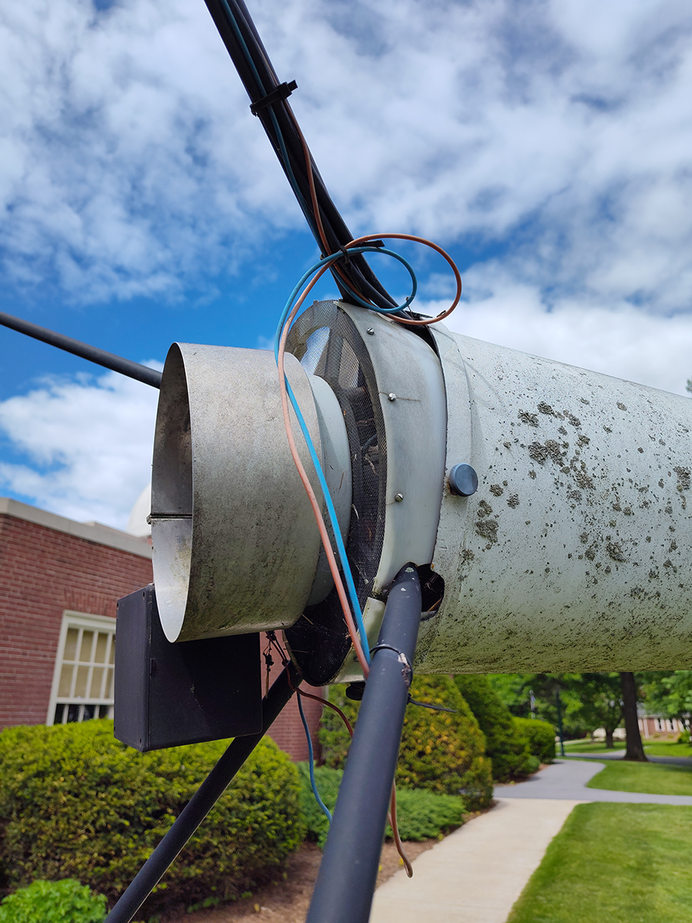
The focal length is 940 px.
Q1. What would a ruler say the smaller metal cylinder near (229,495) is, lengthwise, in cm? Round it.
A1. ~17 centimeters

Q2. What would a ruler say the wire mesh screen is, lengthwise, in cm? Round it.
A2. ~24 centimeters

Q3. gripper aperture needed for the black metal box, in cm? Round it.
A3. ~8 centimeters

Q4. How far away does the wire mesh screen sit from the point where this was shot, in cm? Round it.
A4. ~58 centimeters

